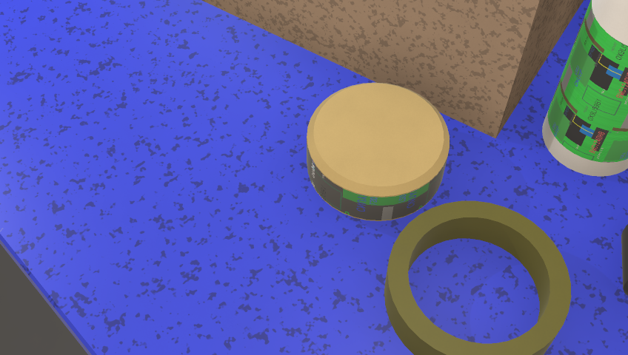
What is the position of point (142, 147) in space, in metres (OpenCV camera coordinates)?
(-0.109, -0.019, 0.507)

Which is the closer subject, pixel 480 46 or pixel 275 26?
pixel 480 46

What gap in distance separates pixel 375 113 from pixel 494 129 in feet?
0.272

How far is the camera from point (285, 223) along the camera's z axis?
47.6cm

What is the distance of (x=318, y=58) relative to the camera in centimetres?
55.1

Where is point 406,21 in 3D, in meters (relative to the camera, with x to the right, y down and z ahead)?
(0.056, -0.094, 0.480)

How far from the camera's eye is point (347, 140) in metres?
0.467

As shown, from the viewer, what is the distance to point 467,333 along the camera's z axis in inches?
17.19

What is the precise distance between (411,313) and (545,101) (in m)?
0.195

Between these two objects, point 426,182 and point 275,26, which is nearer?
point 426,182

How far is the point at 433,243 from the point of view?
18.31 inches

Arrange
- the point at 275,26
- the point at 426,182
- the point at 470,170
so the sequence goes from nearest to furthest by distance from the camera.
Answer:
the point at 426,182, the point at 470,170, the point at 275,26

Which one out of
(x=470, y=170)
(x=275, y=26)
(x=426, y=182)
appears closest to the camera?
(x=426, y=182)

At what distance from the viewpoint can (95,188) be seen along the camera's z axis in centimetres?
49.0

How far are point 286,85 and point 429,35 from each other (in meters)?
0.109

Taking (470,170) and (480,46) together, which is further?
(470,170)

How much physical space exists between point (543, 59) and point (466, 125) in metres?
0.075

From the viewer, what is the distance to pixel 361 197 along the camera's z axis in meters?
0.454

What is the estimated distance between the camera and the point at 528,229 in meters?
0.446

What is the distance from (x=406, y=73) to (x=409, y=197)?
0.320 ft

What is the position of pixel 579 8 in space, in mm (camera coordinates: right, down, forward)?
(193, -123, 580)

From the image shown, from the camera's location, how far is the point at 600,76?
43.4cm

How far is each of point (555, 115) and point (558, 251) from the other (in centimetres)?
9.4
